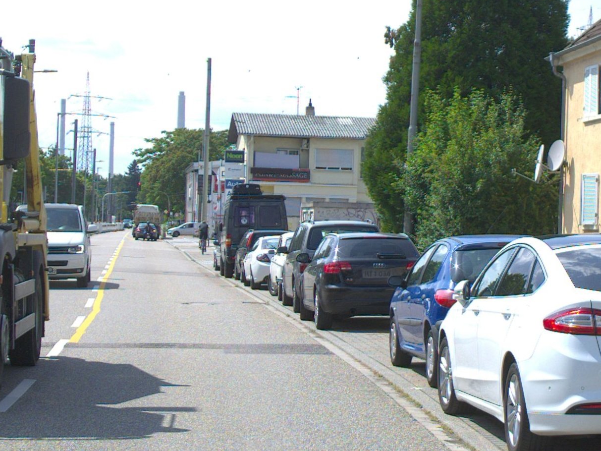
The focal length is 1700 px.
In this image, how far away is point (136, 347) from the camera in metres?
21.3

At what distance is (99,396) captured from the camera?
1508 cm

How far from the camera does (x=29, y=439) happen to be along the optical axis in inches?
475

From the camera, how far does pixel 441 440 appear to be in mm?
12366

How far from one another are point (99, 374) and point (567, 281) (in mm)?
7614

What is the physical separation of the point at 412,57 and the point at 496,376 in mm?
50060

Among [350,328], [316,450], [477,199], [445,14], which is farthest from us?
[445,14]

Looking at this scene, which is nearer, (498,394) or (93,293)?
(498,394)

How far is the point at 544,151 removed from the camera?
50.7m

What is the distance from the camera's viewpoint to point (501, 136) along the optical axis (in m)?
50.7

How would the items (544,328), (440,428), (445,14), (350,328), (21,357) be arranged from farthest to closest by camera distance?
(445,14)
(350,328)
(21,357)
(440,428)
(544,328)

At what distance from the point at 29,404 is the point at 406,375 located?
4.52 meters

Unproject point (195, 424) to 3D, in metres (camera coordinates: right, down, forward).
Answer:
(-0.81, 1.53, 13.09)

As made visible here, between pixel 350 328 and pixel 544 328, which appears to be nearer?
pixel 544 328

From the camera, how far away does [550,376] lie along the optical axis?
416 inches

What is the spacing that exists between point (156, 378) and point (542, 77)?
4449cm

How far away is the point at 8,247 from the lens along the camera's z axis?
1472 centimetres

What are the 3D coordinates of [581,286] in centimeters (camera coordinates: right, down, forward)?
(176, 38, 1062)

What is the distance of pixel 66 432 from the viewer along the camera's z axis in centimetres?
1241

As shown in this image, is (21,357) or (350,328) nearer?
(21,357)

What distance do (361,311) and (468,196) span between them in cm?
2663

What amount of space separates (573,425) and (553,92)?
50.5 meters

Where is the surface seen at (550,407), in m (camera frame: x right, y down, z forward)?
(1.56, 1.13, 10.58)
